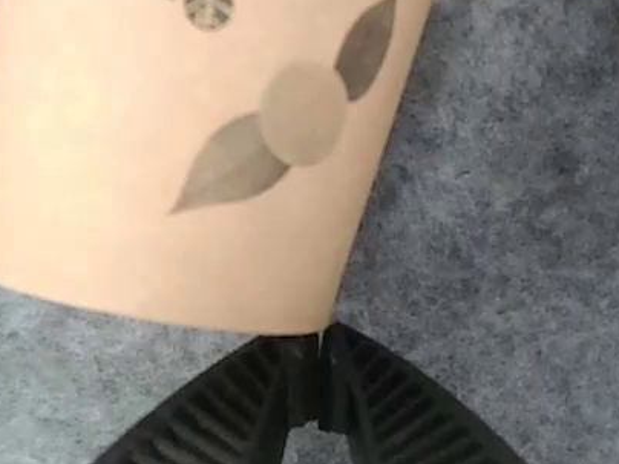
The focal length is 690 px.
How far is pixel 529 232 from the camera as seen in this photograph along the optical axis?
13.9 centimetres

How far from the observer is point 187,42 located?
0.085 metres

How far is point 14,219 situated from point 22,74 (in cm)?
1.9

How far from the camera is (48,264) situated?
0.305 feet

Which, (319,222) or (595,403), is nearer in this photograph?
(319,222)

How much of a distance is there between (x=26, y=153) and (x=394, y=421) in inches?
2.42

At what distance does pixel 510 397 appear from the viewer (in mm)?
137

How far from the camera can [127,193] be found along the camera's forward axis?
8.9cm

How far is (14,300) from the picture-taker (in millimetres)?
139

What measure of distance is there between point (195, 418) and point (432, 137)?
0.074m

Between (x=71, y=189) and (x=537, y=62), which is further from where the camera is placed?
(x=537, y=62)

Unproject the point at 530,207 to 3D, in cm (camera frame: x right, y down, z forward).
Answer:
(4.5, -0.5, 14.0)

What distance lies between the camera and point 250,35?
86 millimetres

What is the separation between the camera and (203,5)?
8.4cm

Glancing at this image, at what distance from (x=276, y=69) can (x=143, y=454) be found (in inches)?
2.06

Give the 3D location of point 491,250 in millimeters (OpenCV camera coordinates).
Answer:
(37, 4, 139)

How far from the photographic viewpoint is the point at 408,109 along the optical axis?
5.55 inches

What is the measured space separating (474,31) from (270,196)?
0.241ft

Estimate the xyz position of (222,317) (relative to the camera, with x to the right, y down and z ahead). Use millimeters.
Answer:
(-12, 12, 95)

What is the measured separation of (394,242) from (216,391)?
0.049m

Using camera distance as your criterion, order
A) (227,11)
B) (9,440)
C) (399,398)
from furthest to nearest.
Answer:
1. (9,440)
2. (399,398)
3. (227,11)

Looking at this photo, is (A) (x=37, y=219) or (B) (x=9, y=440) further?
(B) (x=9, y=440)

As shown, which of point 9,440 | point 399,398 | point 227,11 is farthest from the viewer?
point 9,440
